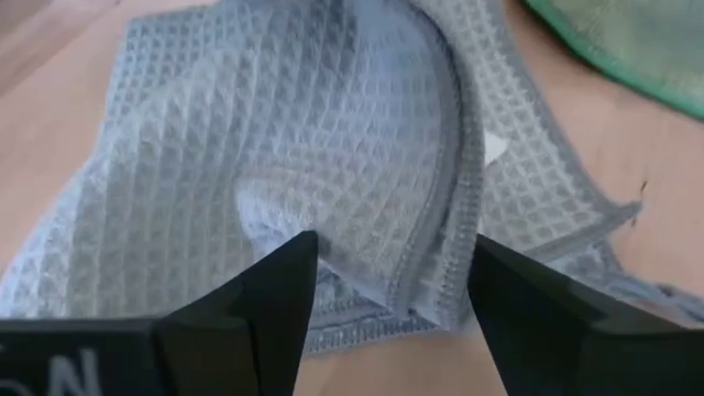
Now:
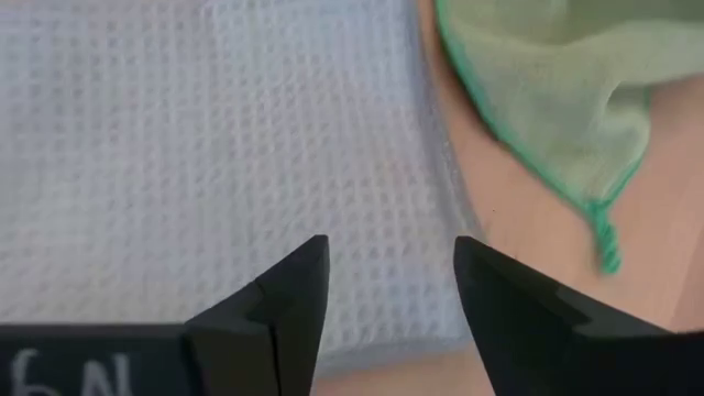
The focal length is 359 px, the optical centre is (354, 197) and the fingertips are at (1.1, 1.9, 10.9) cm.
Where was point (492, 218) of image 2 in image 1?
[603, 147]
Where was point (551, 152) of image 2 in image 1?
[667, 69]
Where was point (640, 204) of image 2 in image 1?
out of view
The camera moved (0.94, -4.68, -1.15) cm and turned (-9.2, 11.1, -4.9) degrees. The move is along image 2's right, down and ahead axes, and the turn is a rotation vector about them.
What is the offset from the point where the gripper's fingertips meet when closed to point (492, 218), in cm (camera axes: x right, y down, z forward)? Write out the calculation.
In image 1: (603, 147)
Lens distortion: small
Without the rotation = (603, 147) rotated by (9.2, -11.1, 4.9) degrees = (522, 112)
Disparity in y = 112 - 218 = -106 px
Pixels from centre = 112 - 197 = -85 px
Depth = (focal length * move down - pixels from centre * move ahead) / disparity = (359 * (-4.68) - (-85) * (-1.15)) / (-106) = (-1680.12 - 97.75) / (-106) = -1777.87 / (-106) = 16.8 cm
Right of the camera = (x - centre x) * depth / focal length = (492 - 354) * 16.8 / 359 = 6.5 cm
Down from the camera = (y - centre y) * depth / focal length = (218 - 197) * 16.8 / 359 = 1.0 cm
Offset = (right, down, depth) - fingertips = (6.5, 1.0, 16.8) - (1.1, 1.9, 10.9) = (5.4, -0.9, 5.9) cm
Would the fingertips close on that exact spot? no
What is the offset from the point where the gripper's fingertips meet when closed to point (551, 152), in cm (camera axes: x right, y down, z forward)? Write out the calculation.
In image 1: (667, 69)
Lens distortion: small
Without the rotation = (667, 69) rotated by (9.2, -11.1, 4.9) degrees = (586, 46)
Disparity in y = 46 - 152 = -106 px
Pixels from centre = 46 - 197 = -151 px
Depth = (focal length * move down - pixels from centre * move ahead) / disparity = (359 * (-4.68) - (-151) * (-1.15)) / (-106) = (-1680.12 - 173.65) / (-106) = -1853.77 / (-106) = 17.5 cm
Right of the camera = (x - centre x) * depth / focal length = (551 - 354) * 17.5 / 359 = 9.6 cm
Down from the camera = (y - centre y) * depth / focal length = (152 - 197) * 17.5 / 359 = -2.2 cm
Offset = (right, down, depth) - fingertips = (9.6, -2.2, 17.5) - (1.1, 1.9, 10.9) = (8.5, -4.1, 6.6) cm
Would the fingertips close on that exact spot? no
